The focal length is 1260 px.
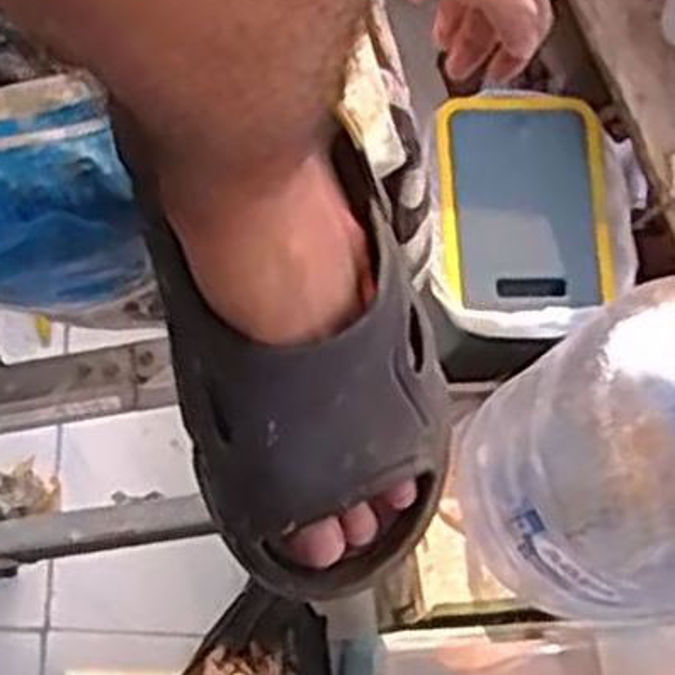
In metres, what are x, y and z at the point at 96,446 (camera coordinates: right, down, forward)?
(-0.299, 0.135, 1.543)

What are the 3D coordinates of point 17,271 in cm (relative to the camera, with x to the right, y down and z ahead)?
(-15.7, -3.2, 61.1)

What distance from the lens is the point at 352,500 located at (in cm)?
57.0

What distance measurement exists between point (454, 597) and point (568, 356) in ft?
1.204

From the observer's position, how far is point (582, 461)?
3.304 ft

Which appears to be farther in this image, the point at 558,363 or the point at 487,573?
the point at 487,573

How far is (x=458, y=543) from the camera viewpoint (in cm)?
131.8

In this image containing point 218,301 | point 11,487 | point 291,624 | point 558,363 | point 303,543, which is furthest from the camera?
point 291,624

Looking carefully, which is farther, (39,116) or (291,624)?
(291,624)

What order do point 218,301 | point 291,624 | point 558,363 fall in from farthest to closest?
point 291,624
point 558,363
point 218,301

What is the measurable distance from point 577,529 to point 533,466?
2.96 inches

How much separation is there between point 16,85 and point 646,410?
0.574 m

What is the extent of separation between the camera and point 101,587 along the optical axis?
4.930 ft

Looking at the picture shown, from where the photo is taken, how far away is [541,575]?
1.181 meters

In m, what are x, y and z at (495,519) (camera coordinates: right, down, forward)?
(0.149, 0.173, 1.202)

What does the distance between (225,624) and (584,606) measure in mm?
482

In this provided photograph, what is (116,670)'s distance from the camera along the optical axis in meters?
1.478

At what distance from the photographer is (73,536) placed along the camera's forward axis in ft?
4.153

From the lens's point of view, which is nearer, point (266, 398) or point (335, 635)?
point (266, 398)

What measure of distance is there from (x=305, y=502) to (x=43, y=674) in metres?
1.017

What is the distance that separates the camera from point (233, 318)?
1.693 feet

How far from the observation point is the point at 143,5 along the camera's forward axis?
8.34 inches

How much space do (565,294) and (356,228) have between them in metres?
0.799
